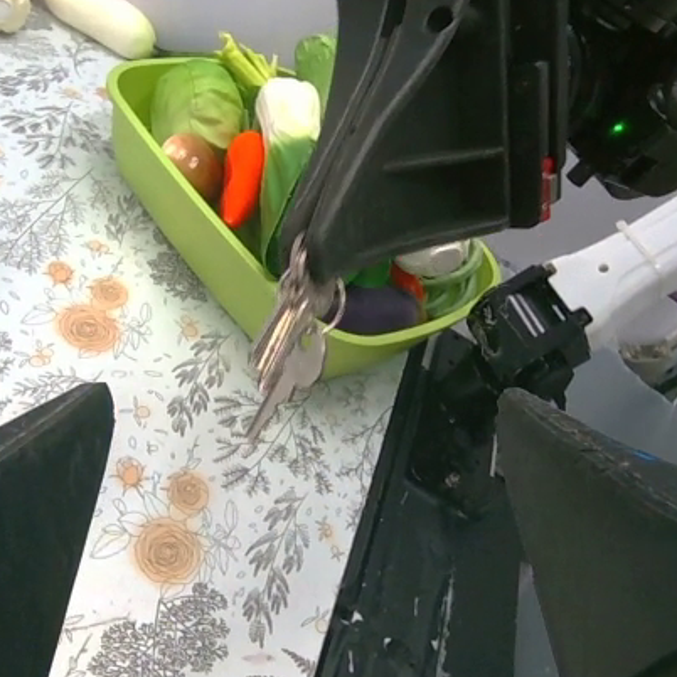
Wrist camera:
[request] how wide the cabbage near (196, 96) is? Give it in cm. Digits only.
[reply] 8.1
[request] Is the small silver key near (305, 366) or the cabbage near (196, 96) the nearer one?
[reply] small silver key
[request] What is the true 3D distance from the cabbage near (196, 96) to the small silver key near (305, 366)? Give it in cm. Digits only.
[reply] 46.6
